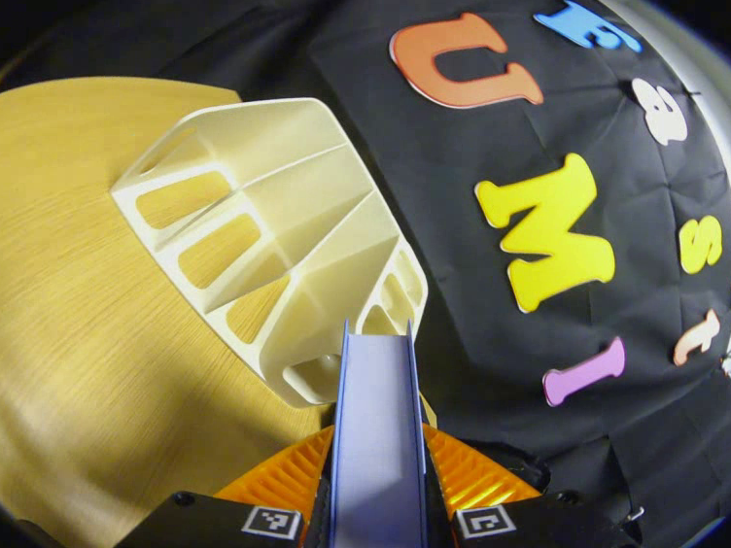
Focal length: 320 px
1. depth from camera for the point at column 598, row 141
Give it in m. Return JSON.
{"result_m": 0.517}
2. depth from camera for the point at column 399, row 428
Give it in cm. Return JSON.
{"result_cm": 11.4}
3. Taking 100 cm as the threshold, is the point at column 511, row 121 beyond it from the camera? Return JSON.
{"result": false}
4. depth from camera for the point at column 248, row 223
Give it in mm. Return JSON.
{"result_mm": 433}
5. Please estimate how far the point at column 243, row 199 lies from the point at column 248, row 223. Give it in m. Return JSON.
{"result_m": 0.045}
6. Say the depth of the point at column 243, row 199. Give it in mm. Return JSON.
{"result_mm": 433}
